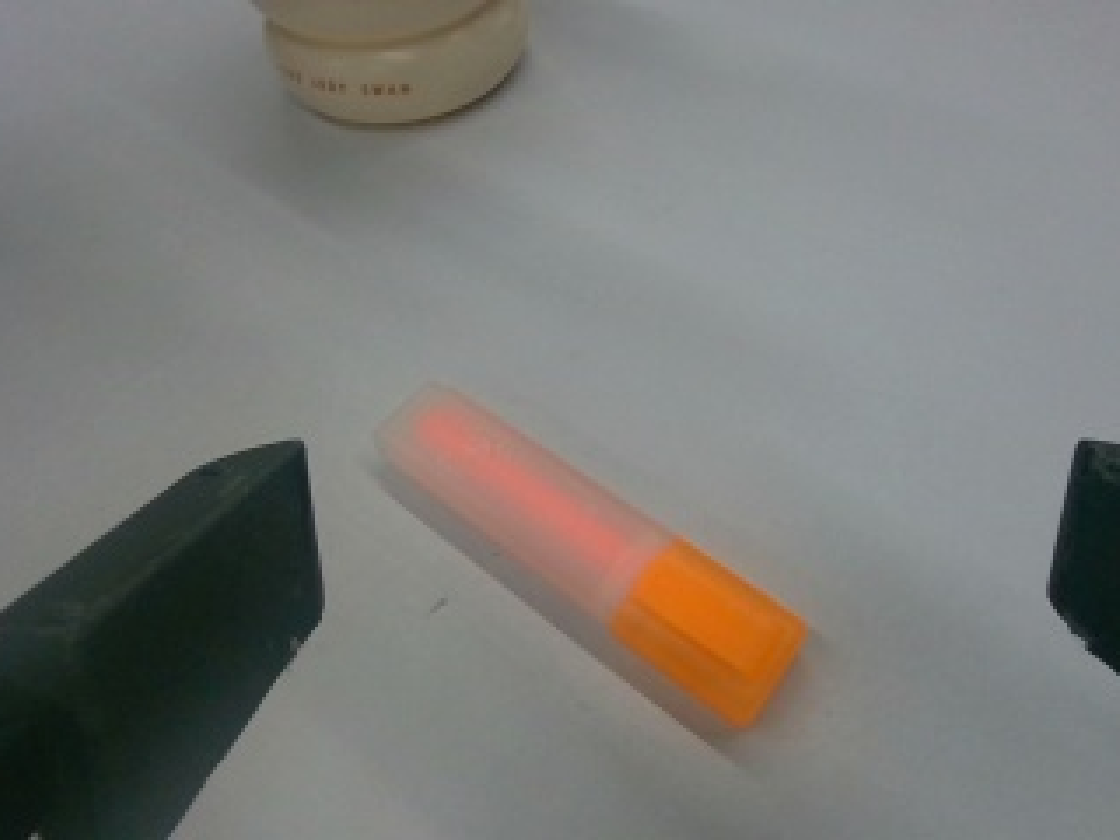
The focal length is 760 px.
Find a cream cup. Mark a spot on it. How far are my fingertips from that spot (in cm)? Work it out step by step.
Where the fingertips would meet: pixel (671, 463), depth ≈ 11.2 cm
Cream cup: pixel (393, 50), depth ≈ 26.4 cm
Ahead = object depth − fingertip depth = 26.4 − 11.2 = 15.2 cm
Right of the fingertips ≈ -8.5 cm
Down from the fingertips ≈ -13.5 cm
Total distance = √(ahead² + right² + down²) = √(15.2² + (-8.5)² + (-13.5)²) = 22.0 cm
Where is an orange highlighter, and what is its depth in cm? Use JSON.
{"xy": [589, 544], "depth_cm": 17.1}
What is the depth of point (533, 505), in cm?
17.9
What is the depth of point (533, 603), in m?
0.180
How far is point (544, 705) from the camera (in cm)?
16.7
